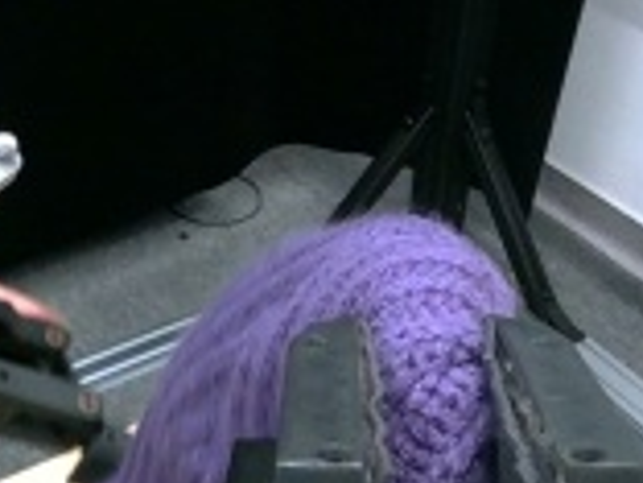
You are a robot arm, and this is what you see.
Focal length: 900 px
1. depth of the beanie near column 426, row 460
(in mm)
93 millimeters
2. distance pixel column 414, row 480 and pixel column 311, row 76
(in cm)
169.7 centimeters
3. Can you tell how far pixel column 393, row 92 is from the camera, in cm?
189.0 centimeters
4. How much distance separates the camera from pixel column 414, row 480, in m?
0.092 meters
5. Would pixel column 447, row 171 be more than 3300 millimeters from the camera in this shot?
No
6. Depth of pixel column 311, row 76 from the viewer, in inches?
69.1 inches
